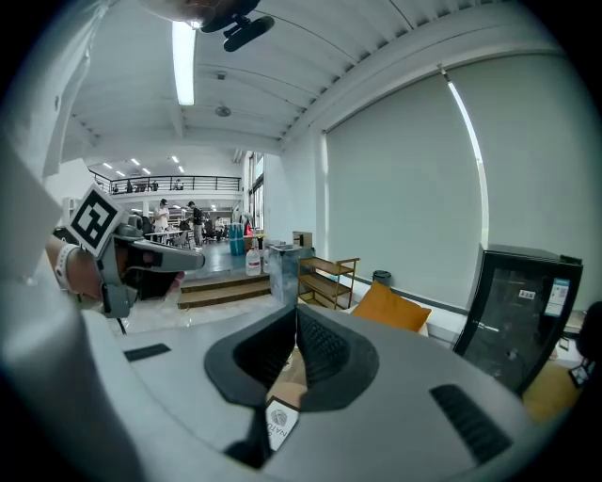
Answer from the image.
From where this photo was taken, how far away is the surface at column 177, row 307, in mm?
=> 1475 millimeters
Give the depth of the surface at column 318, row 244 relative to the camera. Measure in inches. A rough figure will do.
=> 77 inches
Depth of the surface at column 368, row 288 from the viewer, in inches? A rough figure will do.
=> 58 inches
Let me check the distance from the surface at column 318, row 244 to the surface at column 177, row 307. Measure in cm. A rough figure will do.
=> 217 centimeters
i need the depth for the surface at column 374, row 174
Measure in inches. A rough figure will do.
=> 51 inches
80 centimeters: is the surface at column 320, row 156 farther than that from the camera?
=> yep
